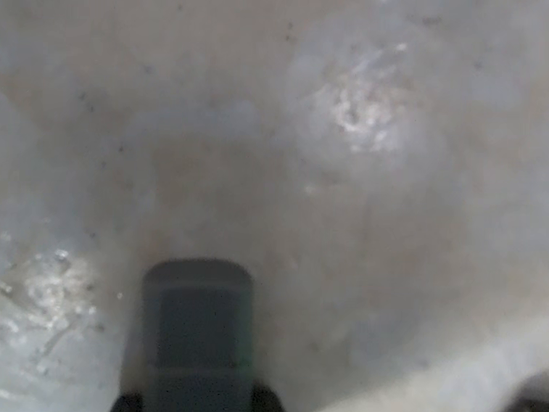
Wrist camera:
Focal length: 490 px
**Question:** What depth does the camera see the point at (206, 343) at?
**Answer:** 8.1cm

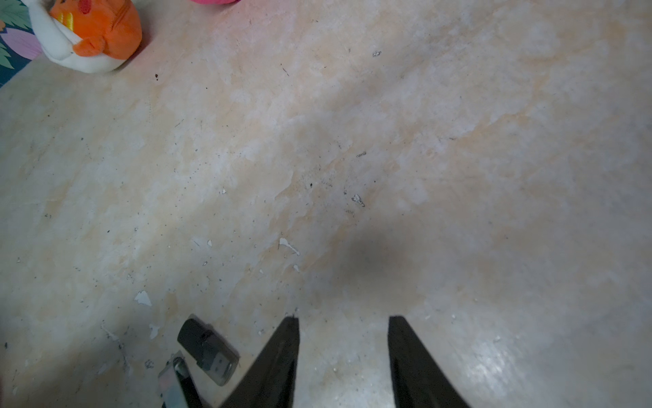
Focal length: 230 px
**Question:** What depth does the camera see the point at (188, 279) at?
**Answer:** 19.6cm

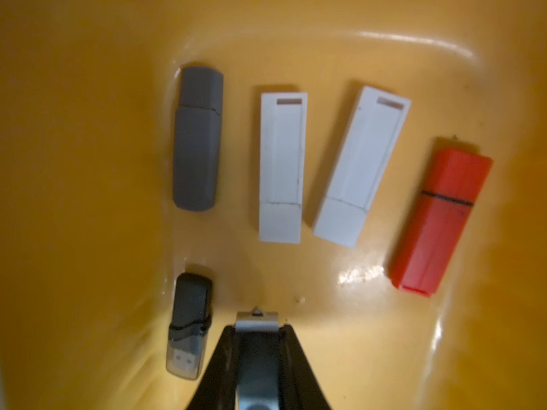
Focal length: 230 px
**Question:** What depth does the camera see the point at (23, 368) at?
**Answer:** 6.0cm

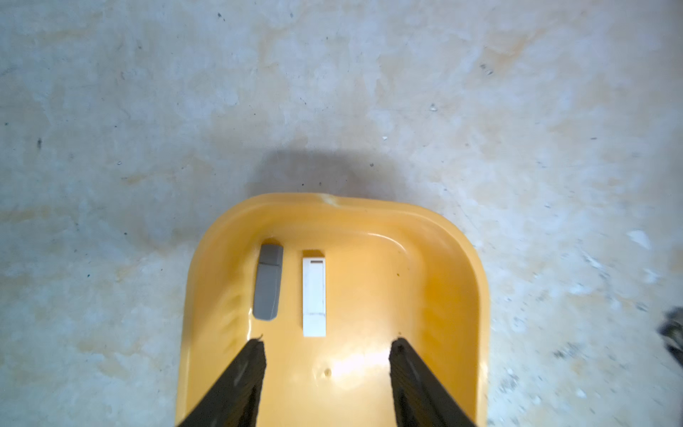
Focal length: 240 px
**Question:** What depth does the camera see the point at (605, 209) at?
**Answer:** 18.9cm

